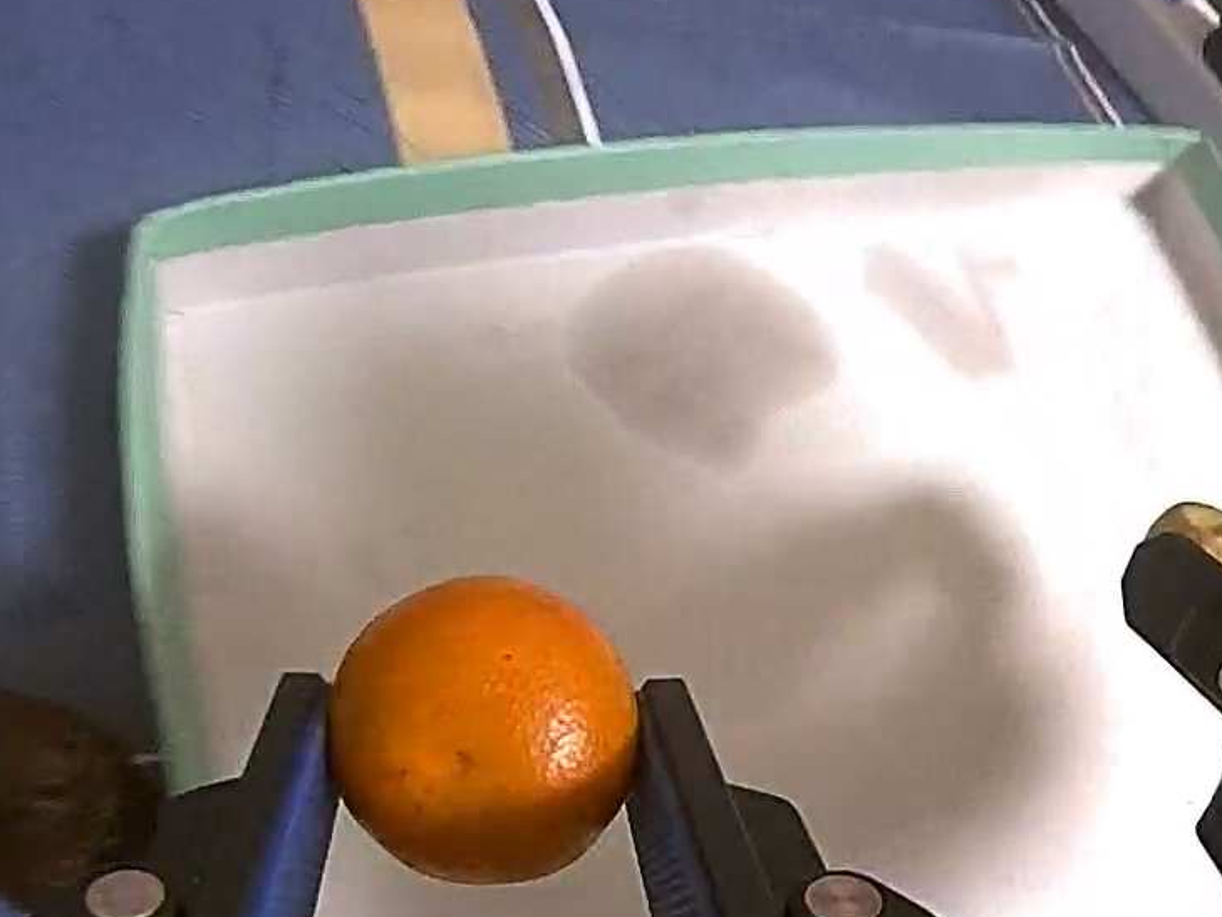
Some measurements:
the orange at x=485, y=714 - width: 3 cm
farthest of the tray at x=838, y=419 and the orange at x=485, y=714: the tray
